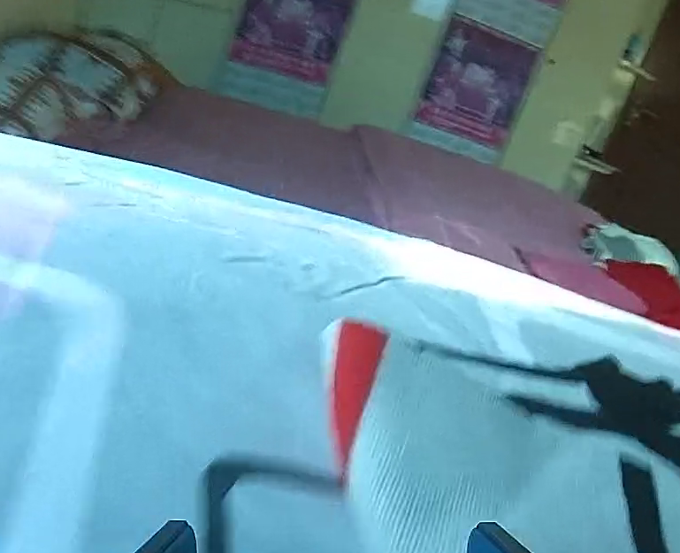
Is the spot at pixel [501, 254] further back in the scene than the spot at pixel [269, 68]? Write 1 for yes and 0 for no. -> 0
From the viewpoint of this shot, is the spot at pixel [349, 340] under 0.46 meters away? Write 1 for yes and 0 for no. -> 1
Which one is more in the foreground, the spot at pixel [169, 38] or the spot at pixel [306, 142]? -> The spot at pixel [306, 142].
